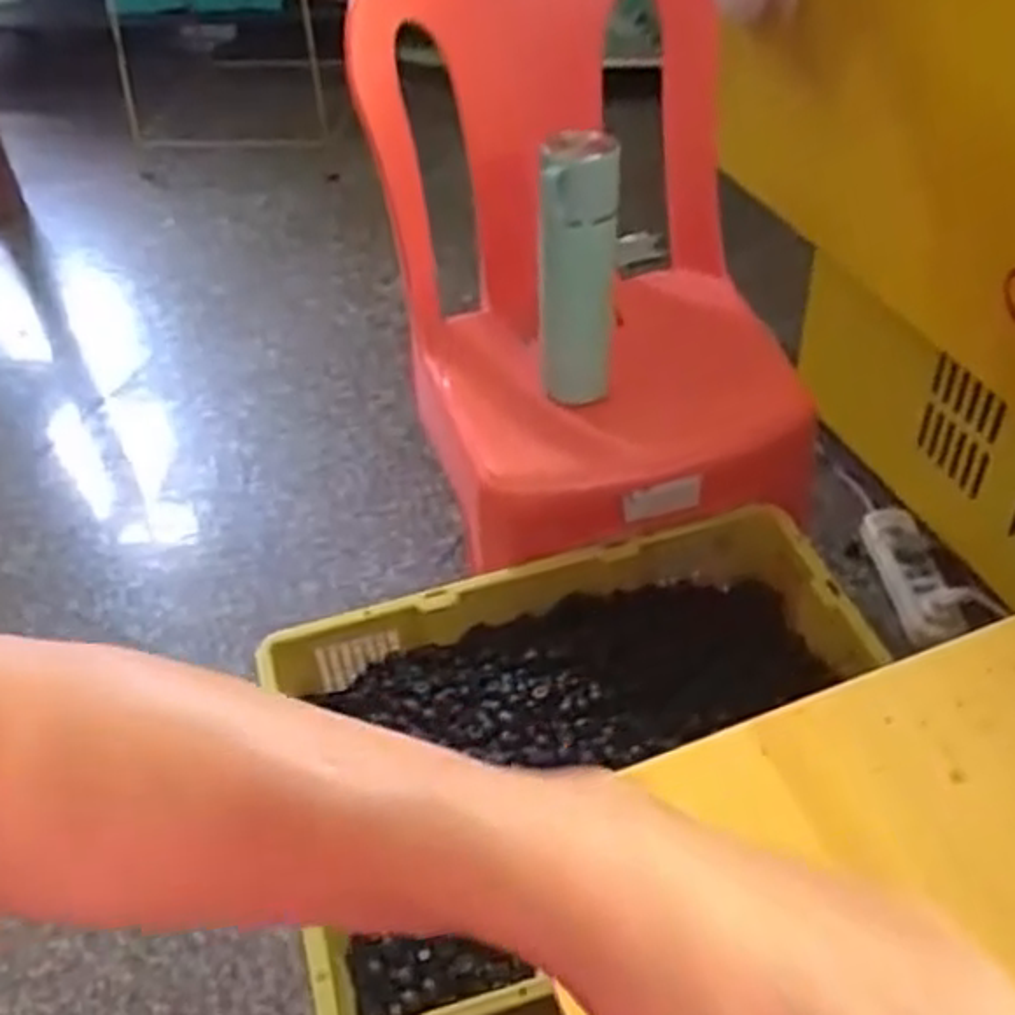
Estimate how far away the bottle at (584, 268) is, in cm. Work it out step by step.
Edges: (579, 130), (579, 407)
True span ~ 24.6 cm
Span in the image = 407 - 130 = 277 px
Focal length ~ 1080 px
Depth = focal length * true span / span in the image = 1080 * 24.6 / 277 = 95.9 cm
